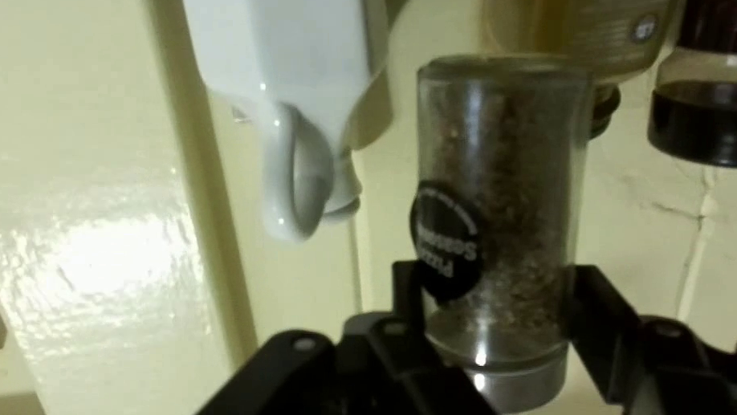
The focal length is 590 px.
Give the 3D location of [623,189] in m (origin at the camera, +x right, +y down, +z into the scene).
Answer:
(0.116, -0.008, 0.266)

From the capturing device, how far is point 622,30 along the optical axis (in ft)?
0.577

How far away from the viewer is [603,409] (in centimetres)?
35.1

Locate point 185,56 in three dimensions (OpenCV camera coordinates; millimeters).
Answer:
(-63, -52, 207)

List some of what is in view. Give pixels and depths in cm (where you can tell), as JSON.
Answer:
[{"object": "white bottle", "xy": [276, 32], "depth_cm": 16.3}, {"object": "clear glass jar", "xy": [521, 208]}]

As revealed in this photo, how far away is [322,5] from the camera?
0.162 metres

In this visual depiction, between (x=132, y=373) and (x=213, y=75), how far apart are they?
0.487 ft

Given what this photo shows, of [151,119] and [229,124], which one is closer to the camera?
[151,119]

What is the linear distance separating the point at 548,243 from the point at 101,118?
6.15 inches

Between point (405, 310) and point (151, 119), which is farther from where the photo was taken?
point (151, 119)

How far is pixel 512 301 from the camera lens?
14.2 cm

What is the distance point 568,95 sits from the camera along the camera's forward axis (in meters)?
0.129

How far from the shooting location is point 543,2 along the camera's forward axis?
0.172 metres

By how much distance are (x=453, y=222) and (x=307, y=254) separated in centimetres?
13.1

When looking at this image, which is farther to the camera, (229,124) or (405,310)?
(229,124)

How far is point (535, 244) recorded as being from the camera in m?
0.139

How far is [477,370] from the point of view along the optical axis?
148 millimetres

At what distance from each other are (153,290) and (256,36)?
0.125 meters
